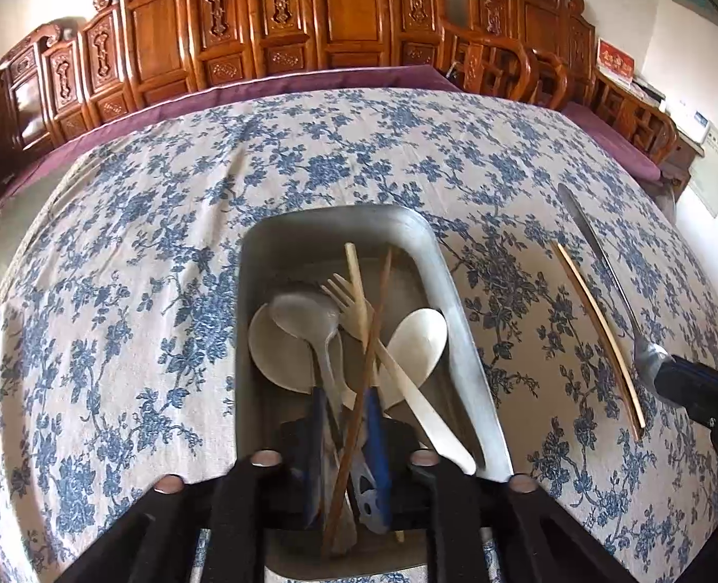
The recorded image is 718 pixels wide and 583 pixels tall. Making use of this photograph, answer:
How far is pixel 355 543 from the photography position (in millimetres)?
135

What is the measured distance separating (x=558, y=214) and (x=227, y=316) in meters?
0.36

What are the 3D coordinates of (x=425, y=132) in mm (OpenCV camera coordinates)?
(93, -221, 401)

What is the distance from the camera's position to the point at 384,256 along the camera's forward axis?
248mm

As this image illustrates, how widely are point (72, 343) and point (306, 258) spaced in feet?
0.75

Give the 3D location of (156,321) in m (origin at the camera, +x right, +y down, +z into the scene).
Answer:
(-0.159, 0.021, 0.217)

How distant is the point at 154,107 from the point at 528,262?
121.6 cm

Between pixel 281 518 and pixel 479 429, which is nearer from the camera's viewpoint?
pixel 281 518

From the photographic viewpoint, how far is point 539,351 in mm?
214

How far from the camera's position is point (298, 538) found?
0.444 feet

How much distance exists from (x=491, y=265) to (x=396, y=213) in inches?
4.05

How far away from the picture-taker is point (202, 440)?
0.553 ft

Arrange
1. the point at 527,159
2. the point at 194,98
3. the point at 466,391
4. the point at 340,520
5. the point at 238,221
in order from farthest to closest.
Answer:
the point at 194,98, the point at 527,159, the point at 238,221, the point at 466,391, the point at 340,520

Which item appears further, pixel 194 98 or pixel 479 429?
pixel 194 98

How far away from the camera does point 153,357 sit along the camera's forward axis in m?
0.20

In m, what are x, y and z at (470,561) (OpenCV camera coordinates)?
(0.021, 0.049, 0.041)

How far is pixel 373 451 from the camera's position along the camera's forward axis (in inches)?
3.20

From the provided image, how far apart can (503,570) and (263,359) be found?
0.517ft

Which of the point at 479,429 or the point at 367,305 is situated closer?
the point at 479,429

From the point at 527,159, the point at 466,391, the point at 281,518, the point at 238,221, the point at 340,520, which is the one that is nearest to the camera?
the point at 281,518

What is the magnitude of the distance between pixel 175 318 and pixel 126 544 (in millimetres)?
206

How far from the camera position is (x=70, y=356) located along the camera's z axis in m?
0.19

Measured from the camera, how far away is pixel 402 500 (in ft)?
0.21
